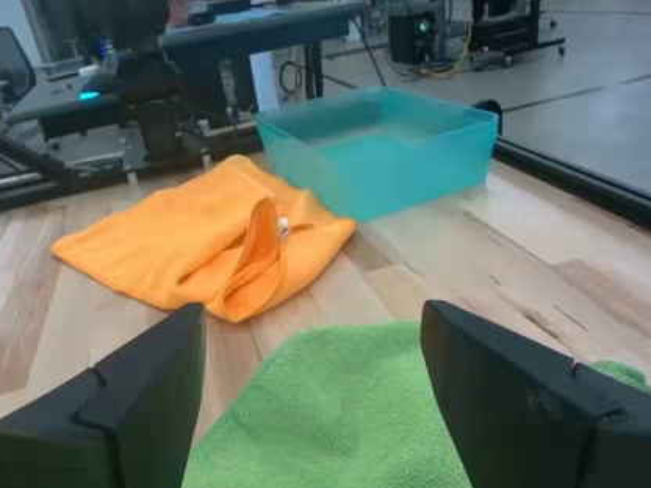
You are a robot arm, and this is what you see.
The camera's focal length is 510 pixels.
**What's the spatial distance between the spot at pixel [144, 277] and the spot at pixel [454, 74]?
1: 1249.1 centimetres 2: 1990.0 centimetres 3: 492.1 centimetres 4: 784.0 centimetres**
3

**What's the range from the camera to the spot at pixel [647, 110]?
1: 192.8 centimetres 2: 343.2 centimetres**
2

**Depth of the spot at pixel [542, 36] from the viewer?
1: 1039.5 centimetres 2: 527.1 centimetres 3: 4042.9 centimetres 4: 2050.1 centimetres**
2

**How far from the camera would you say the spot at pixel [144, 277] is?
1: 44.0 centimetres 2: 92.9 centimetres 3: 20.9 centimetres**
1

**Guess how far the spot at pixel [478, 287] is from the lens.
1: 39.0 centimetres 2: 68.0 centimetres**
1

